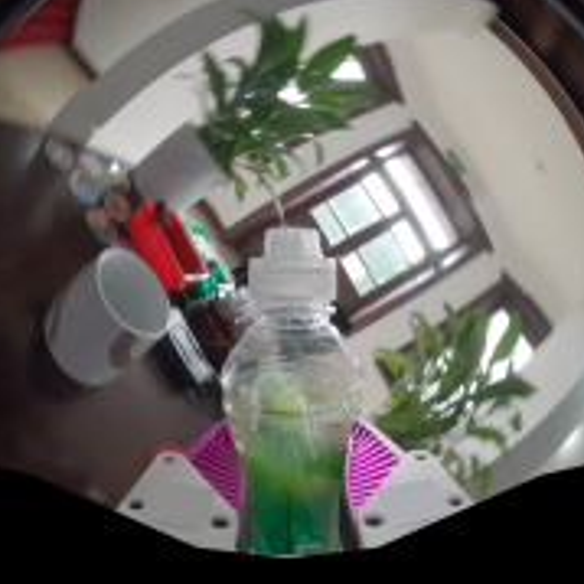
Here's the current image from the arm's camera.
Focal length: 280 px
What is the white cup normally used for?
It is used for holding drinks.
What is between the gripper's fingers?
a clear bottle
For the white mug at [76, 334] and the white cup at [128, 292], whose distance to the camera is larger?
The white cup
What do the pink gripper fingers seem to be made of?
plastic
